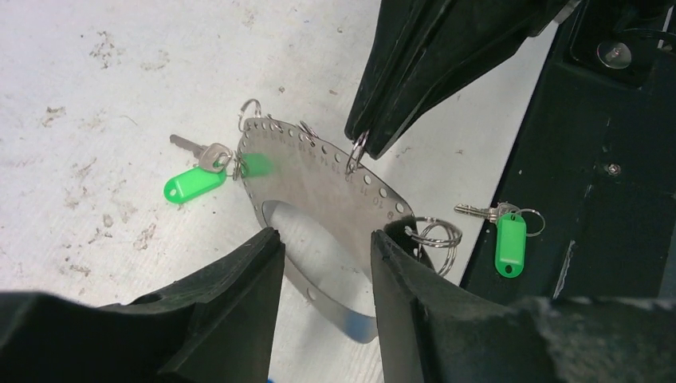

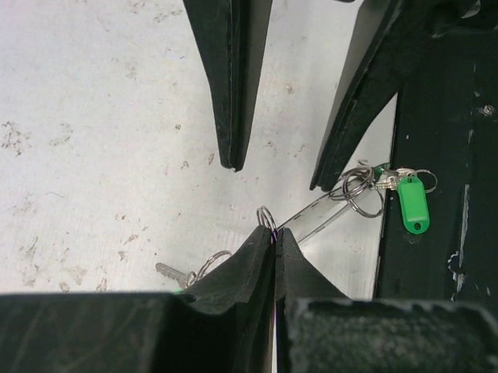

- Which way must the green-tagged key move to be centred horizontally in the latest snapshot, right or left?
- left
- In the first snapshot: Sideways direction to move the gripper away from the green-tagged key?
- left
